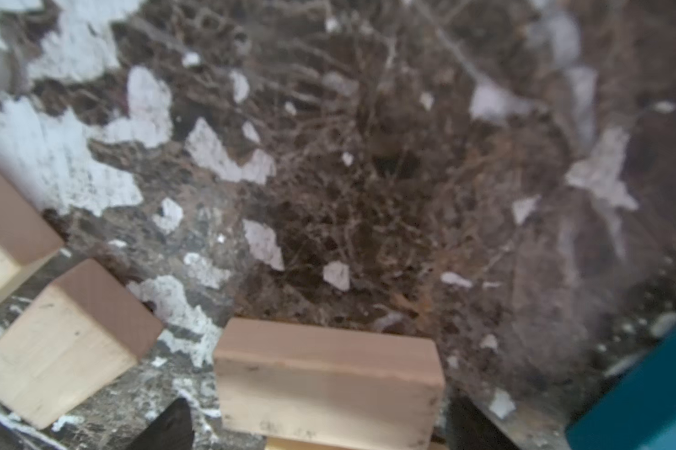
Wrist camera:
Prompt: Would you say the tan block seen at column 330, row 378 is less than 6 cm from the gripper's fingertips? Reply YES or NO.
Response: YES

